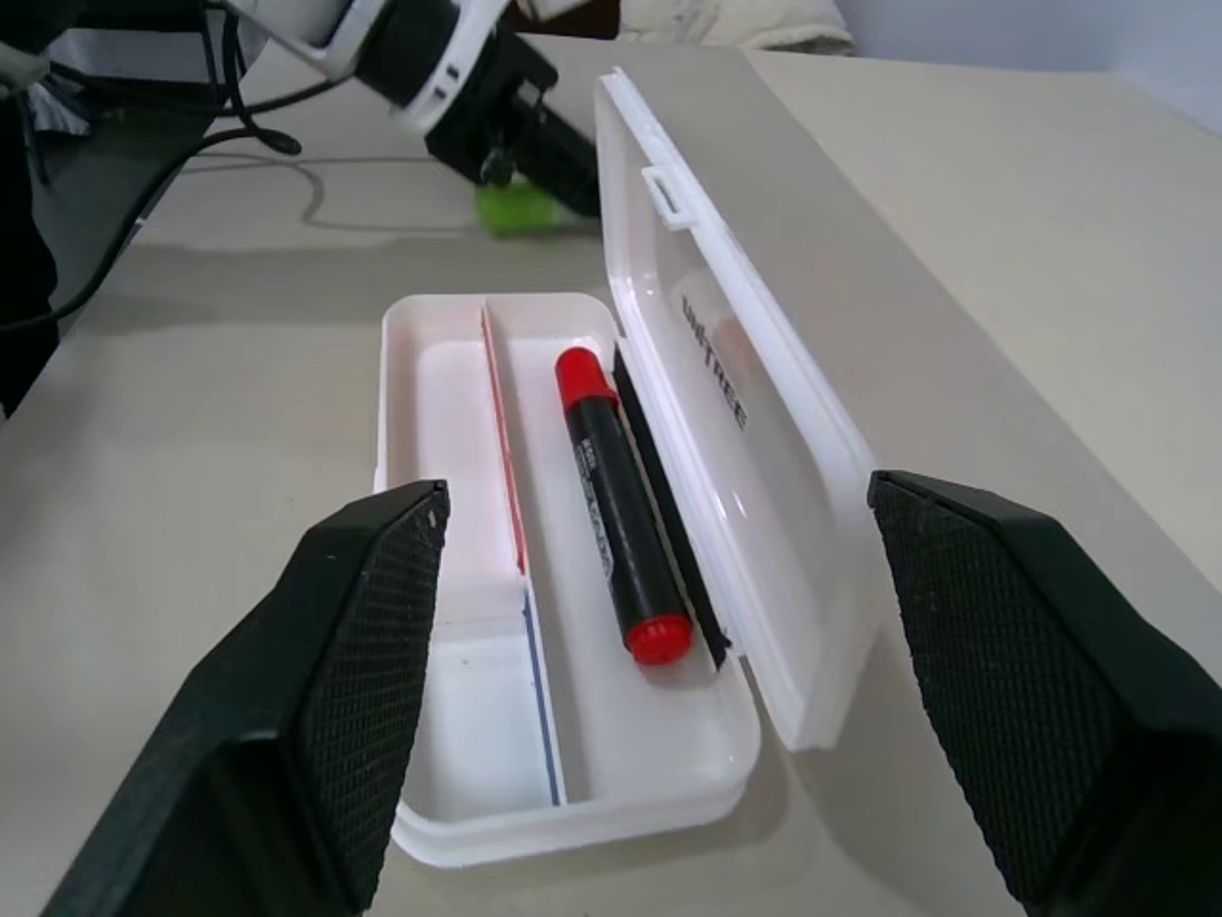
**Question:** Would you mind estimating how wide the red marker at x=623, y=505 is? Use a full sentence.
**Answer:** The breadth of the red marker at x=623, y=505 is about 1.9 cm.

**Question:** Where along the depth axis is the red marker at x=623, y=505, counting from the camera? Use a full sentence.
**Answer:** The camera sees the red marker at x=623, y=505 at a depth of 22.0 cm.

